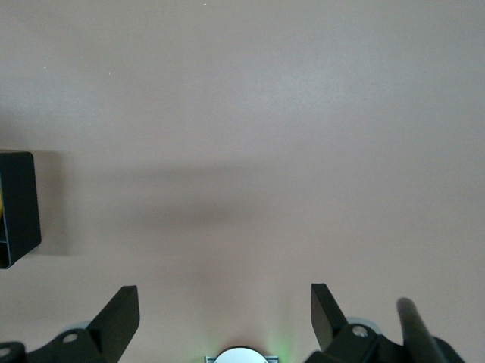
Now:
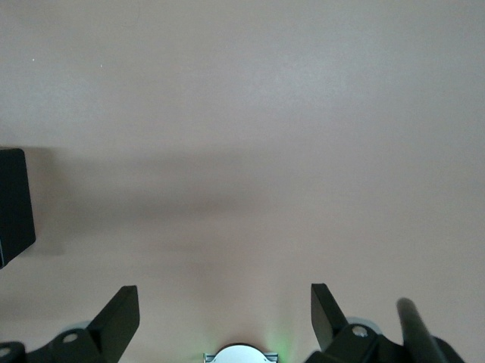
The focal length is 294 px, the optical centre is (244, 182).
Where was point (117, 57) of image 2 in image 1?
[125, 65]
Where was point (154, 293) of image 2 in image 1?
[157, 295]
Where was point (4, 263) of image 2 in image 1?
[10, 263]
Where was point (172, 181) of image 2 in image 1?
[175, 184]
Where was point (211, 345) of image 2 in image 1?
[211, 348]
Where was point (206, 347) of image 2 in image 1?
[207, 350]
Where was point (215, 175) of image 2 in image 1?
[217, 178]
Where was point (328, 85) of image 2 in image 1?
[327, 92]
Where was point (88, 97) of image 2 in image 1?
[96, 103]
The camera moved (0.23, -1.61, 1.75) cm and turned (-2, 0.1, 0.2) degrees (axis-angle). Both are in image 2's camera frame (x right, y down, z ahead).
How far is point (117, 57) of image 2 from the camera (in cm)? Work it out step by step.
Same point in image 1: (125, 65)
Lens distortion: small
Without the rotation = (125, 65) rotated by (2, -0.1, -0.2) degrees = (122, 53)
Disparity in x = 122 − 117 = 5 px, too small to triangulate
Estimated depth ≈ 58.8 cm
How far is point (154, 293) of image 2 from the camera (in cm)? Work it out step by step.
Same point in image 1: (157, 295)
Lens distortion: small
Without the rotation = (157, 295) rotated by (2, -0.1, -0.2) degrees = (158, 284)
Disparity in y = 284 − 293 = -9 px, too small to triangulate
Estimated depth ≈ 71.1 cm
